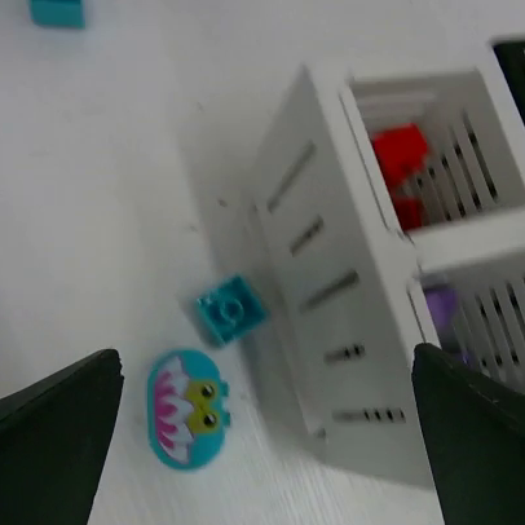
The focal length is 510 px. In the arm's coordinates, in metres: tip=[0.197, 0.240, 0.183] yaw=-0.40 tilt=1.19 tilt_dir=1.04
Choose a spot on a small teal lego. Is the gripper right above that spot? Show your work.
Small teal lego: at (232, 308)
Spot straight below the gripper: (199, 398)
Error right in the image ≈ 0.018 m
Error up in the image ≈ 0.053 m
Image right, in the arm's axes = (cos(yaw), sin(yaw)) = (cos(-0.40), sin(-0.40)) = (0.921, -0.389)
Image up, in the arm's axes = (-sin(yaw), cos(yaw)) = (0.389, 0.921)
Move = error right × image right + error up × image up = 0.018 × (0.921, -0.389) + 0.053 × (0.389, 0.921) = (0.037, 0.042) m
Goal = tip + move = (0.197, 0.240) + (0.037, 0.042) = (0.234, 0.282) m
Length of the move = √(0.037² + 0.042²) = 0.056 m
Lined up (within 0.02 m)? 0.056 ≥ 0.02, so no
